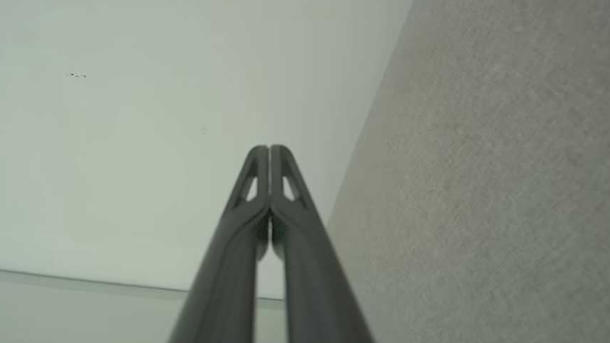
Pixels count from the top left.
How far does the camera sit from the spot at pixel (x=427, y=172)? (Unit: centimeters) No need to be exact.
29
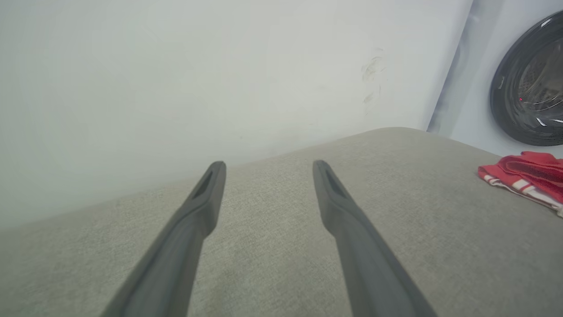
How far does the camera sit from the spot at pixel (x=107, y=72)? (Unit: centimeters) No need to be exact.
34
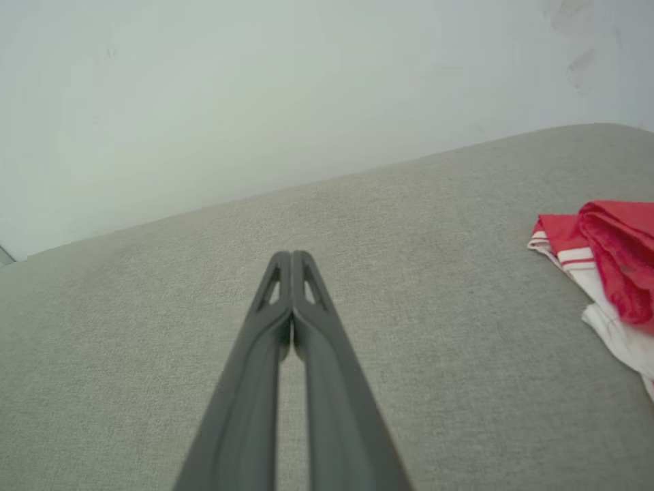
How far does the camera sit from the spot at pixel (x=227, y=85)? (Unit: centimeters) No need to be exact.
59
